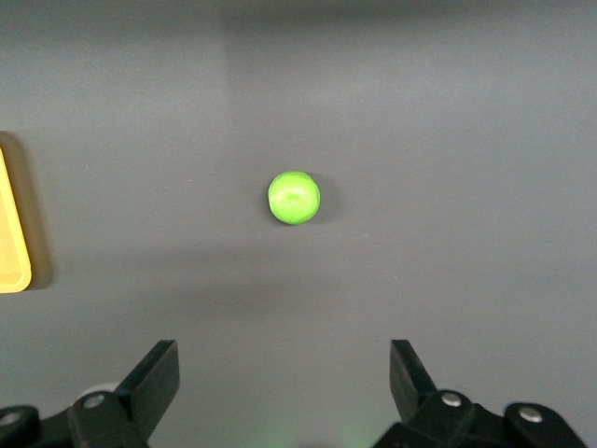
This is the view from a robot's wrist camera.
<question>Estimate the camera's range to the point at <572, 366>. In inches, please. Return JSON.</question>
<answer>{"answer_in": 24.7}</answer>
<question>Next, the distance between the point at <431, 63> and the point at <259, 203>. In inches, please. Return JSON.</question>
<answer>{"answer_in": 13.0}</answer>
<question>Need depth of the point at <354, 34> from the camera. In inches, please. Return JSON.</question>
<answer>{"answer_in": 20.4}</answer>
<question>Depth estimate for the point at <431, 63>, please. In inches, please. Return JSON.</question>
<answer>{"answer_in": 20.6}</answer>
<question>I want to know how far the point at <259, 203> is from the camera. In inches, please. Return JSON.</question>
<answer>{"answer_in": 22.7}</answer>
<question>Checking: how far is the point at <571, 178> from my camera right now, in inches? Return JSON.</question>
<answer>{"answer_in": 21.9}</answer>
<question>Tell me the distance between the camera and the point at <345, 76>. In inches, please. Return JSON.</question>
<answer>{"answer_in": 20.9}</answer>
